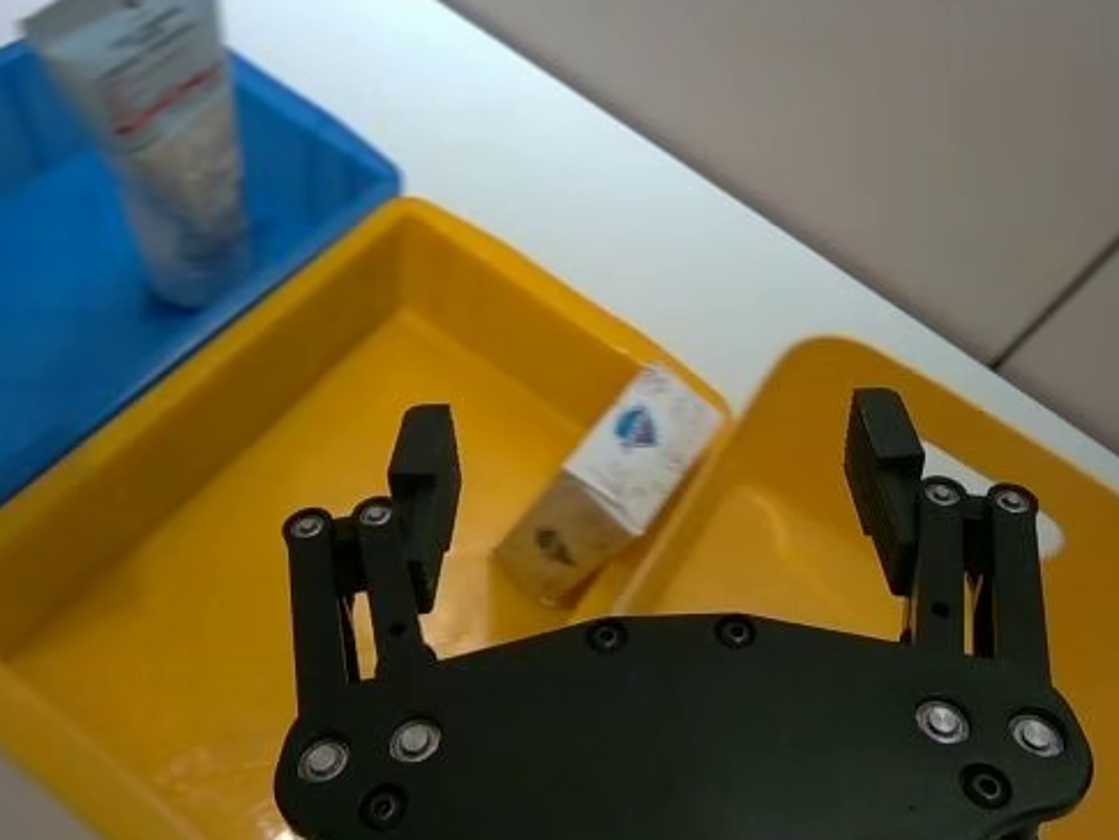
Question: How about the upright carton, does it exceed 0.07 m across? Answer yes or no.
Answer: no

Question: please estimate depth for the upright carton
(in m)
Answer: It's about 0.297 m away.

